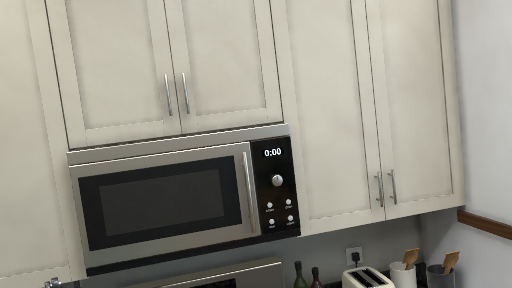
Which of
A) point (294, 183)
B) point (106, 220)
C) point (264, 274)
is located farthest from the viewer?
point (264, 274)

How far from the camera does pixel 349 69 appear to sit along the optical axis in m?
1.57

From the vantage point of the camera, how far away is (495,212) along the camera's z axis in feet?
5.15

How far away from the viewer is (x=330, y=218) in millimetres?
1585

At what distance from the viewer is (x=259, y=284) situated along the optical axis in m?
1.80

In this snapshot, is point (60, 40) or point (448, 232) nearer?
point (60, 40)

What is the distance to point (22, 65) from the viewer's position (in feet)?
4.34

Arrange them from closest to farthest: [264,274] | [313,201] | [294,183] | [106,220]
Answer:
[106,220], [294,183], [313,201], [264,274]

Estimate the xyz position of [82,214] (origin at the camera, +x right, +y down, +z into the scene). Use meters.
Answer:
(-0.559, 0.227, 1.312)

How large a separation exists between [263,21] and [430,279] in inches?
52.44

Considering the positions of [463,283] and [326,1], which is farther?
[463,283]

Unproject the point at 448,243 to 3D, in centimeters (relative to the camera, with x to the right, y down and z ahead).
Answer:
(88.5, 45.8, 187.2)

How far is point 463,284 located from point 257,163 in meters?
1.14

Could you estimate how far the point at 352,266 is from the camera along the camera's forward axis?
6.555 ft

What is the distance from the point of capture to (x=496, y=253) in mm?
1594

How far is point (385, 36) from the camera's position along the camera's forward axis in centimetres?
160.0

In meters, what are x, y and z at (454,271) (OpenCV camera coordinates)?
(0.906, 0.582, 1.858)

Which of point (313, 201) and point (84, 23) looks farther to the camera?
point (313, 201)

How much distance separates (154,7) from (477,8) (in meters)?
1.18

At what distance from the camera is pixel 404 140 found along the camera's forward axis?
5.399 feet

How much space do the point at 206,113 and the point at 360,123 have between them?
0.60 m

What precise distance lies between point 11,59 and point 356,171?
1.28 metres

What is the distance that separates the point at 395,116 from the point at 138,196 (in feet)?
3.38
